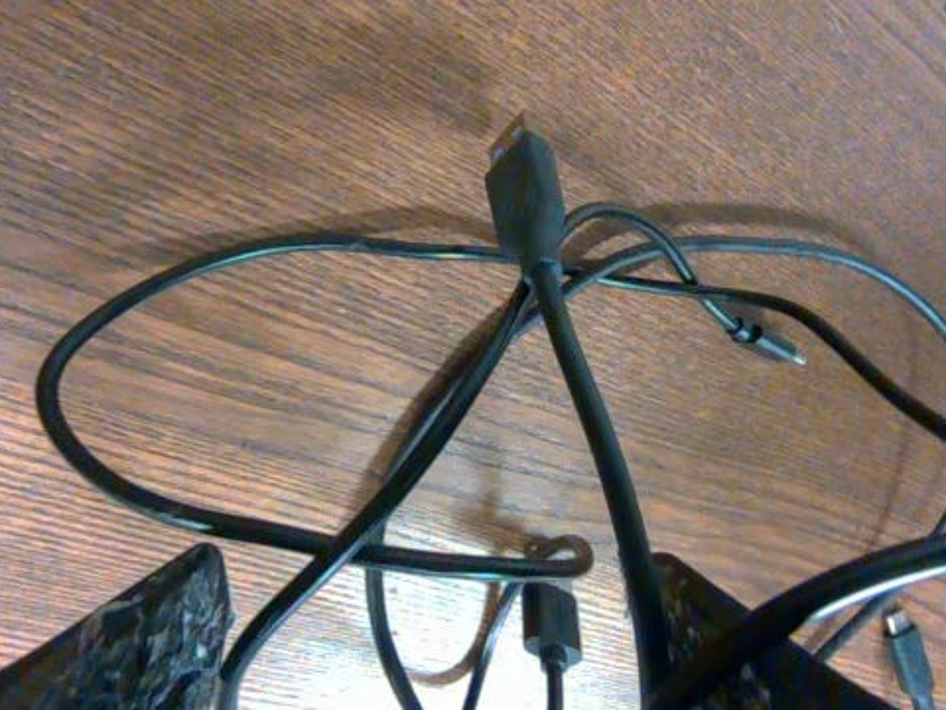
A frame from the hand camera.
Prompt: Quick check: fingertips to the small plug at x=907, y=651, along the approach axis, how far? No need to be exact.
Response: Approximately 9 centimetres.

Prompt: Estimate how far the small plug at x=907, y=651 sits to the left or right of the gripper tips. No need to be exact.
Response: Right by 17 centimetres.

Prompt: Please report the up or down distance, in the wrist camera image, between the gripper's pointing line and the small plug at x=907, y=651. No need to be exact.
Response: Down by 13 centimetres.

